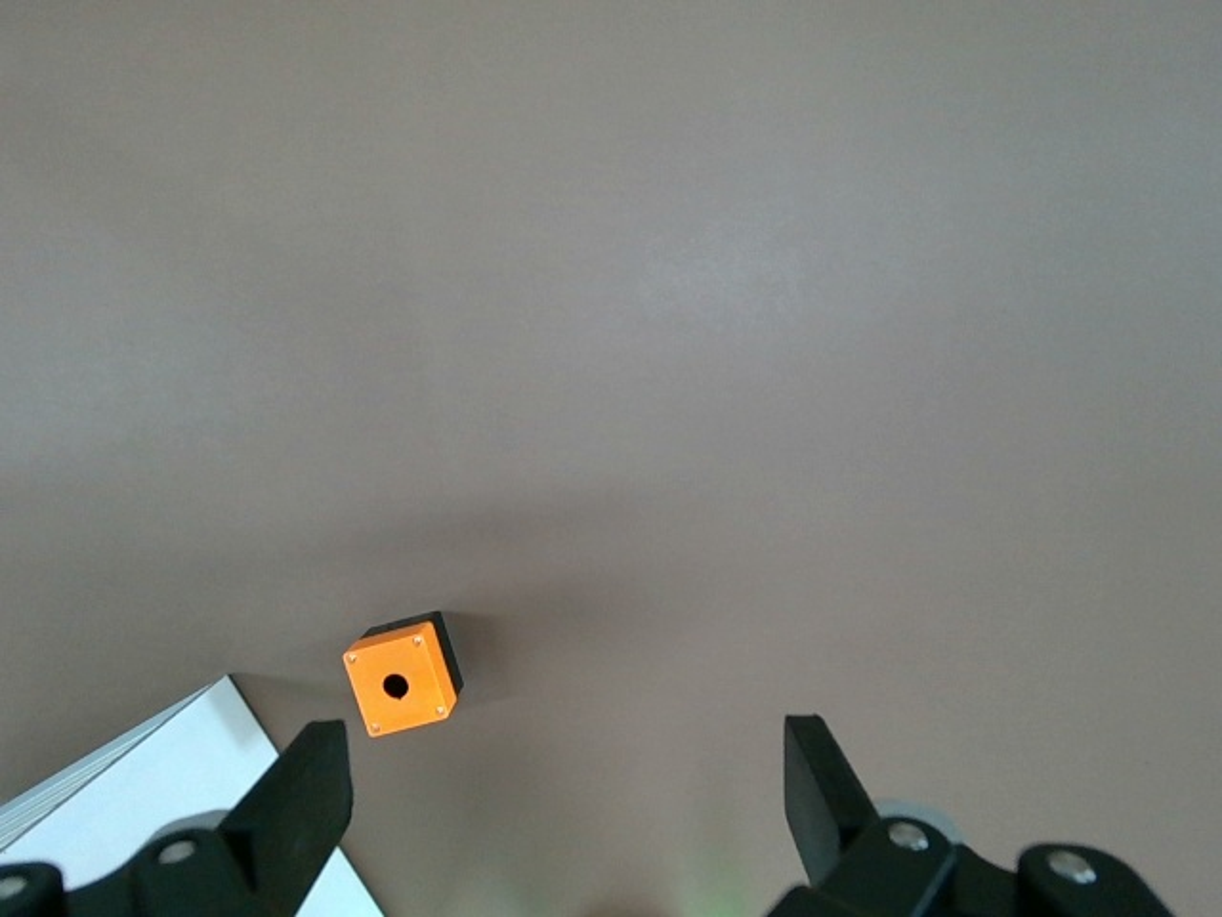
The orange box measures nine centimetres across.
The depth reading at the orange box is sixty-two centimetres.
